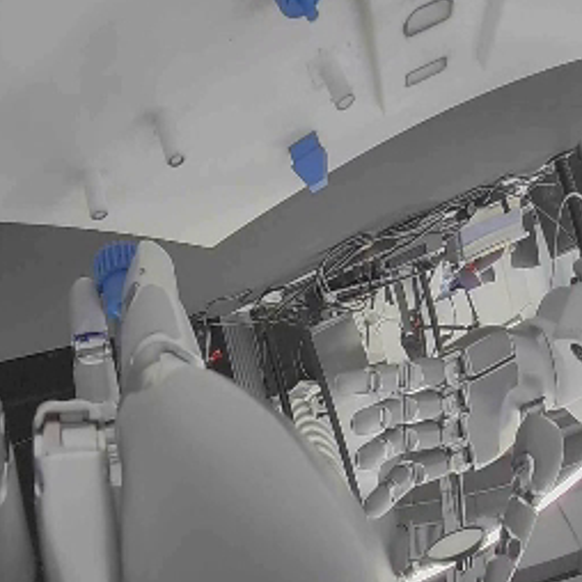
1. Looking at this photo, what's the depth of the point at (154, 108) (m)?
It's 0.108 metres away.
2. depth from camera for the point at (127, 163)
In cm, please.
Around 12.6 centimetres.
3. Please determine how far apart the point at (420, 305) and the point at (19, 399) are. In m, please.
Somewhere around 1.366 metres.
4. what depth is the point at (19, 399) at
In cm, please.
46.5 centimetres, roughly.
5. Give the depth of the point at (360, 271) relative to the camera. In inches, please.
It's roughly 26.3 inches from the lens.
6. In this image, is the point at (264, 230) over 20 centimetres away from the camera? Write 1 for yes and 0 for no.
1
